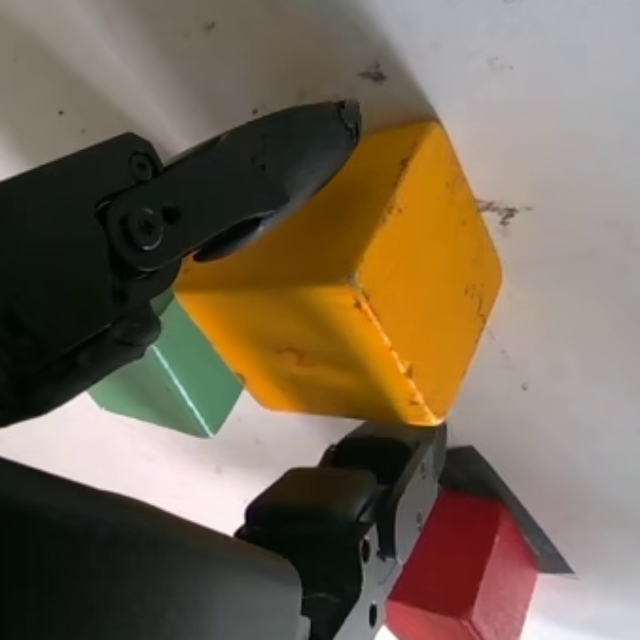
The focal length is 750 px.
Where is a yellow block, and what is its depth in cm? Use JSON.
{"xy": [351, 315], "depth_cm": 14.2}
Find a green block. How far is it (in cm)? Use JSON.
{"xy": [178, 387], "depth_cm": 20.7}
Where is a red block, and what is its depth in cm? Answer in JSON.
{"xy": [461, 595], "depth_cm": 25.2}
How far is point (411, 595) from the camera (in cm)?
26.2
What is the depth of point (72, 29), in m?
0.18
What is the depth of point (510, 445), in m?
0.24
